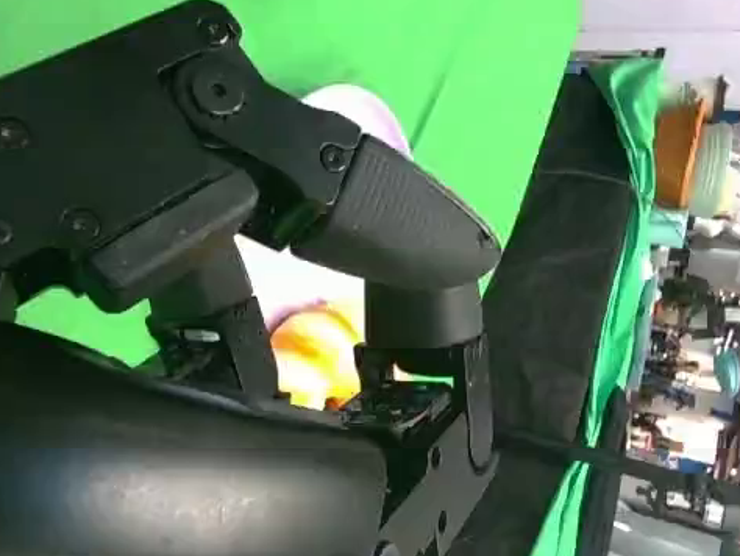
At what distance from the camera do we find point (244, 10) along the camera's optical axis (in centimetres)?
28.6

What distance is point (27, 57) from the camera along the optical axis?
0.676 feet

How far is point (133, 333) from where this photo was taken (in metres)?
0.264

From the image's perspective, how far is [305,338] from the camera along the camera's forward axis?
1.096 feet

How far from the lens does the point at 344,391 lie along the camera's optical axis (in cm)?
34.1

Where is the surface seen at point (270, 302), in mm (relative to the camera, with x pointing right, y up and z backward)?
(-54, -14, -339)

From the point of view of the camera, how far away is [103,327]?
0.251 metres

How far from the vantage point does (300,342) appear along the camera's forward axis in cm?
33.1

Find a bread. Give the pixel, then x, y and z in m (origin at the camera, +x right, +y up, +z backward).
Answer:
[313,353], at (-0.031, -0.041, -0.331)

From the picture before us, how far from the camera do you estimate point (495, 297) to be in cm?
103.2
